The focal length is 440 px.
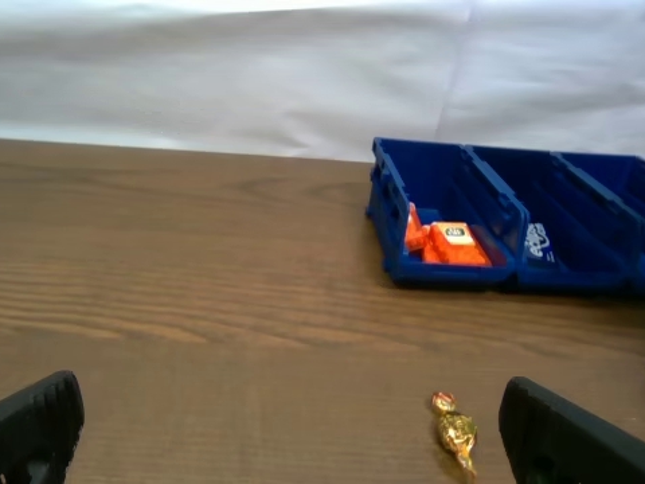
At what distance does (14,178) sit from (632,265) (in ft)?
2.070

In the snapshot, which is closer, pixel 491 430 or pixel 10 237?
pixel 491 430

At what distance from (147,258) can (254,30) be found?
30.1 centimetres

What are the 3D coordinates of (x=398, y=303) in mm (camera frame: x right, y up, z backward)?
(64, -52, -381)

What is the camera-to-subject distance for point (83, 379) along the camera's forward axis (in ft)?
0.897

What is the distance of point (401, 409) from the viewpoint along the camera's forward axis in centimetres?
29.1

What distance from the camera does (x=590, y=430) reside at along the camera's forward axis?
7.3cm

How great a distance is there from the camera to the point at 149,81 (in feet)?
1.730

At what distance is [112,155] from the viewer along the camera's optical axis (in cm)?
54.9

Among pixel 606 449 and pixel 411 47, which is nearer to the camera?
pixel 606 449

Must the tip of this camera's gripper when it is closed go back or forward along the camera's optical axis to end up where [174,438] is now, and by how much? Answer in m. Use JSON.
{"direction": "forward", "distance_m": 0.154}

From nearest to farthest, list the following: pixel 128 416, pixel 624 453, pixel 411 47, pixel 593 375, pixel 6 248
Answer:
pixel 624 453, pixel 128 416, pixel 593 375, pixel 6 248, pixel 411 47

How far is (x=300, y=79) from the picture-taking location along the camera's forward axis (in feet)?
1.777

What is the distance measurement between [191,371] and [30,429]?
0.728 feet

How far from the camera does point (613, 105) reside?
0.595 meters

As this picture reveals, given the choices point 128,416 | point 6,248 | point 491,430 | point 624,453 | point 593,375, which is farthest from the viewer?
point 6,248

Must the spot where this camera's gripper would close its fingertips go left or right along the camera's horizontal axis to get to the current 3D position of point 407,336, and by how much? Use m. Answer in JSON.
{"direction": "right", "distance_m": 0.075}

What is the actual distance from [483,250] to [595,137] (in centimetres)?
34.2

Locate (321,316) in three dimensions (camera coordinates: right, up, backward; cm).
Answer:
(-0.1, -6.0, -35.4)

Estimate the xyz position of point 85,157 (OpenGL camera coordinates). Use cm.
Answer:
(-30.7, 10.9, -53.6)

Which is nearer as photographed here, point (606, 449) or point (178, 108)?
point (606, 449)

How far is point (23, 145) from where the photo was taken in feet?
1.784

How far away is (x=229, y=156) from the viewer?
0.588 meters

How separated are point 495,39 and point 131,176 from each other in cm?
46.5

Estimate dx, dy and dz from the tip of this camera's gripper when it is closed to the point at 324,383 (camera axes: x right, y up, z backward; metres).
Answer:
(0.010, -0.061, -0.204)

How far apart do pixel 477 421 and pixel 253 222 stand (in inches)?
10.97

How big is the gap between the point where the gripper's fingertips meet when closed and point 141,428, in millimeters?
201
